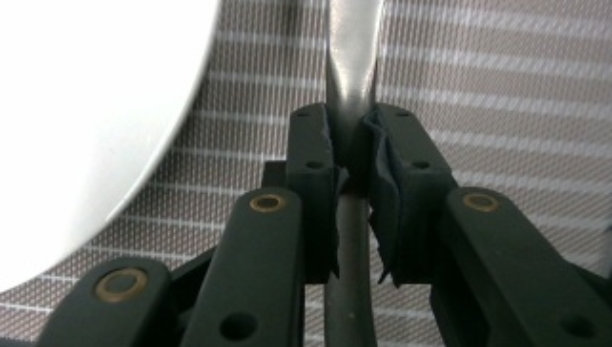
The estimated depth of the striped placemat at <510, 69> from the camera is 13.3 cm.
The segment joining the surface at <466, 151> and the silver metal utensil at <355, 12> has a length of 6.4 cm.
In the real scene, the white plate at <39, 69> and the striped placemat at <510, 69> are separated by 15.1 cm, point to point.
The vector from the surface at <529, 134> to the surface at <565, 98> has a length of 1.7 cm.
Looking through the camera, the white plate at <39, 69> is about 13.0 cm away.
